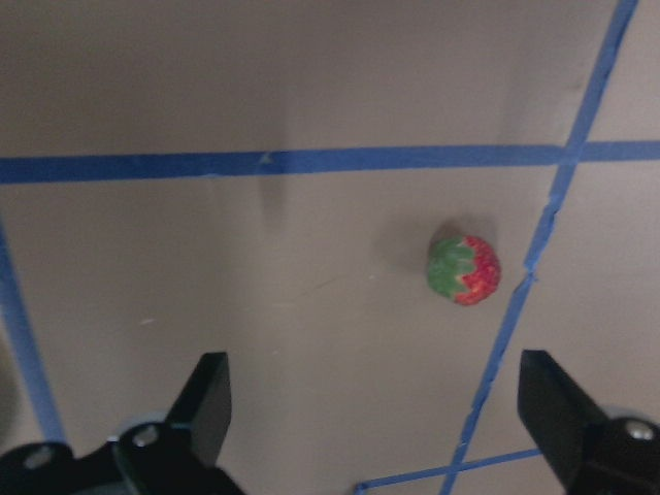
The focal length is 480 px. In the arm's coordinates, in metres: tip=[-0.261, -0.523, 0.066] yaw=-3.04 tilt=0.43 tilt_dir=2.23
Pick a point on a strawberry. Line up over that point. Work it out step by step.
Strawberry: at (464, 272)
Spot straight below the gripper: (330, 254)
Offset right in the image ≈ 0.054 m
Offset up in the image ≈ -0.003 m
Image right, in the arm's axes = (cos(yaw), sin(yaw)) = (cos(-3.04), sin(-3.04)) = (-0.995, -0.101)
Image up, in the arm's axes = (-sin(yaw), cos(yaw)) = (0.101, -0.995)
Move = offset right × image right + offset up × image up = 0.054 × (-0.995, -0.101) + (-0.003) × (0.101, -0.995) = (-0.054, -0.002) m
Target = tip + move = (-0.261, -0.523) + (-0.054, -0.002) = (-0.315, -0.525) m
Length of the move = √((-0.054)² + (-0.002)²) = 0.054 m
Lined up already (within 0.02 m)? 0.054 ≥ 0.02, so no
